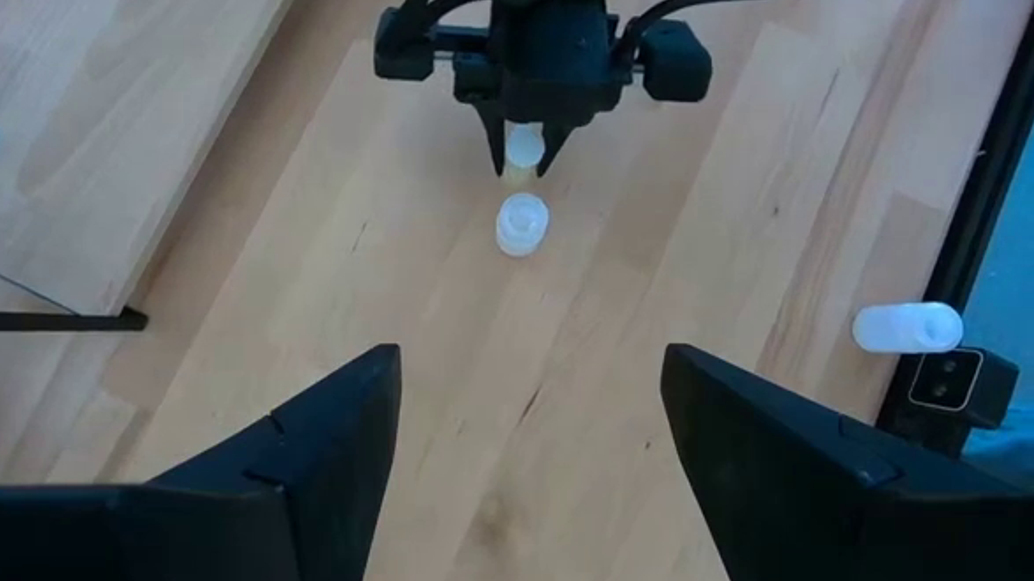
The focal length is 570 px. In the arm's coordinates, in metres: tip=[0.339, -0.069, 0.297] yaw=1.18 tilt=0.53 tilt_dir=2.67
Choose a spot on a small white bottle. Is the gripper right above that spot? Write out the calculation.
Small white bottle: at (904, 330)
Spot straight below the gripper: (472, 380)
Error right in the image ≈ 0.281 m
Error up in the image ≈ 0.030 m
Image right, in the arm's axes = (cos(yaw), sin(yaw)) = (cos(1.18), sin(1.18)) = (0.381, 0.925)
Image up, in the arm's axes = (-sin(yaw), cos(yaw)) = (-0.925, 0.381)
Move = error right × image right + error up × image up = 0.281 × (0.381, 0.925) + 0.030 × (-0.925, 0.381) = (0.079, 0.271) m
New position = tip + move = (0.339, -0.069) + (0.079, 0.271) = (0.418, 0.202) m
Length of the move = √(0.079² + 0.271²) = 0.282 m
Lined up (within 0.02 m)? 0.282 ≥ 0.02, so no
